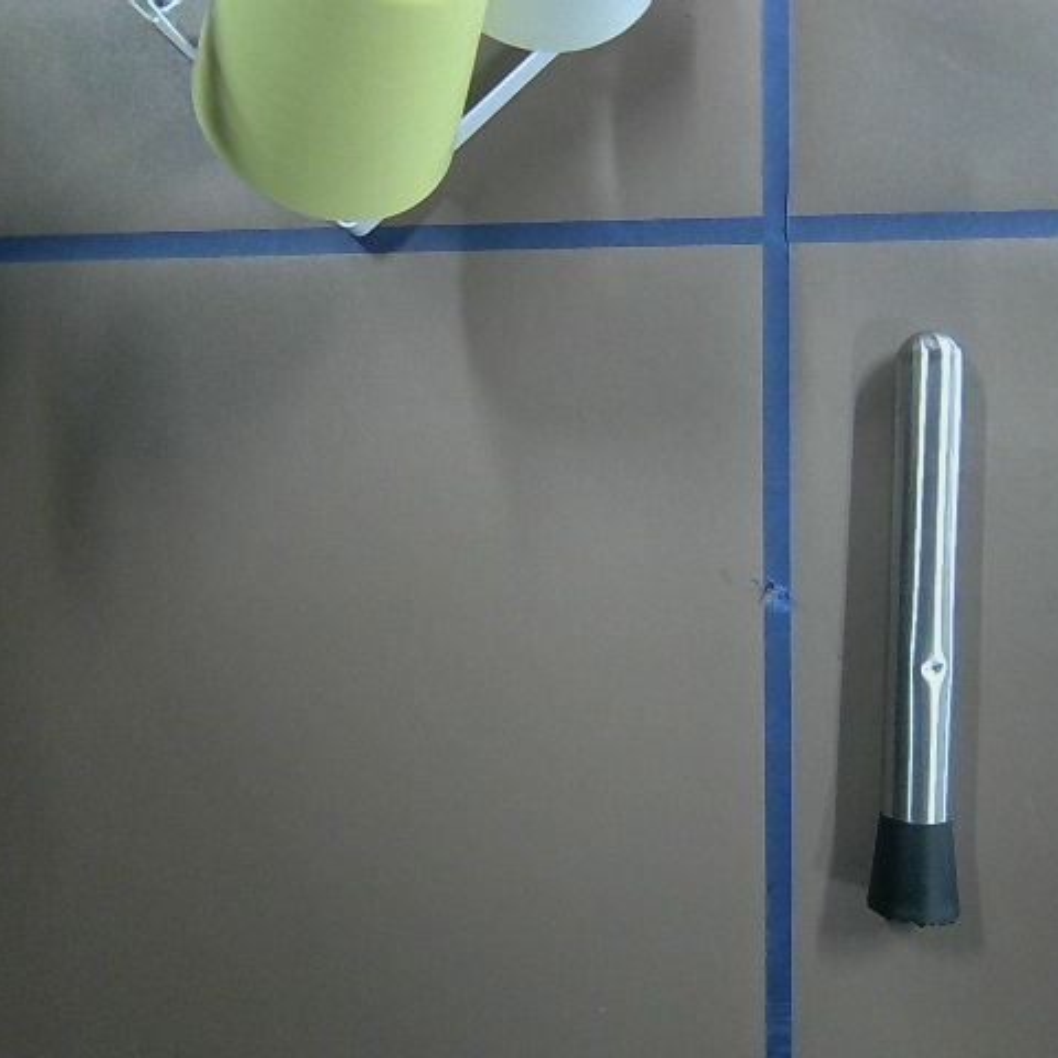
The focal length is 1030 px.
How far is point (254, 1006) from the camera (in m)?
0.395
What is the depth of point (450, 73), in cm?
26.2
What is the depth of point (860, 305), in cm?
37.5
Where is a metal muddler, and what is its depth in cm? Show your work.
Location: (915, 871)
Endpoints: (913, 922), (918, 336)
Size in the image = sqrt((918 - 913)^2 + (922 - 336)^2) = 586 px
Actual size ≈ 20.5 cm
Distance = focal length * actual size / size in the image = 1030 * 20.5 / 586 = 36.0 cm
